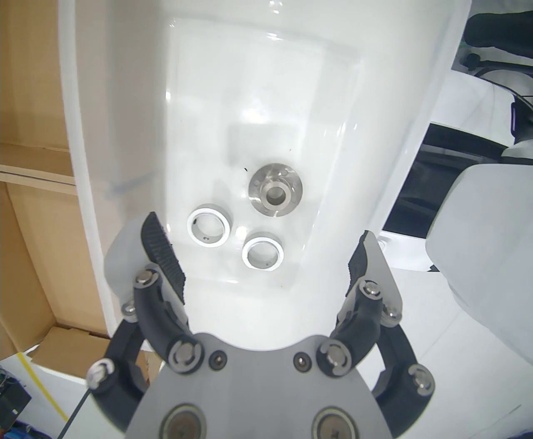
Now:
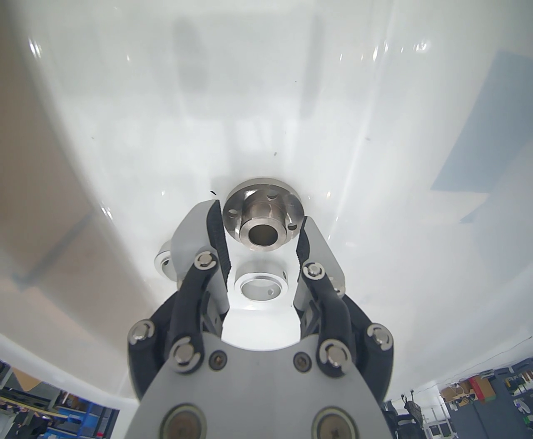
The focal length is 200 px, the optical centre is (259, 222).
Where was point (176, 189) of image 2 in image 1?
[221, 164]
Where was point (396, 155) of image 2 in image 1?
[359, 159]
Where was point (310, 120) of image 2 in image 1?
[311, 132]
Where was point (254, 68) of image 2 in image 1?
[285, 100]
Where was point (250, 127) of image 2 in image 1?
[277, 131]
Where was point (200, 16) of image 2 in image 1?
[263, 71]
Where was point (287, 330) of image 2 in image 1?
[275, 318]
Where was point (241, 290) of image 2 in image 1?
[247, 254]
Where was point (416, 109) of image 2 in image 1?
[369, 133]
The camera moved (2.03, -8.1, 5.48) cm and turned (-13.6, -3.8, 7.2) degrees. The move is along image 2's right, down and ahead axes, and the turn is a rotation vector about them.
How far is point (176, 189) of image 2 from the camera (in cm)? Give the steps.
Same point in image 1: (221, 164)
Lens distortion: small
Corrected for the turn = (221, 164) rotated by (13.6, 3.8, -7.2) degrees = (221, 114)
Disparity in y = 114 − 189 = -75 px
Pixels from centre = 114 − 222 = -108 px
Depth = (focal length × move down − pixels from centre × move ahead) ÷ disparity = (200 × (-8.1) − (-108) × 5.48) ÷ (-75) = (-1620 − (-591.84)) ÷ (-75) = -1028.16 ÷ (-75) = 13.7 cm
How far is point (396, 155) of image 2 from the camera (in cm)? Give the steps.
Same point in image 1: (359, 159)
Lens distortion: small
Corrected for the turn = (359, 159) rotated by (13.6, 3.8, -7.2) degrees = (377, 82)
Disparity in y = 82 − 155 = -73 px
Pixels from centre = 82 − 222 = -140 px
Depth = (focal length × move down − pixels from centre × move ahead) ÷ disparity = (200 × (-8.1) − (-140) × 5.48) ÷ (-73) = (-1620 − (-767.2)) ÷ (-73) = -852.8 ÷ (-73) = 11.7 cm
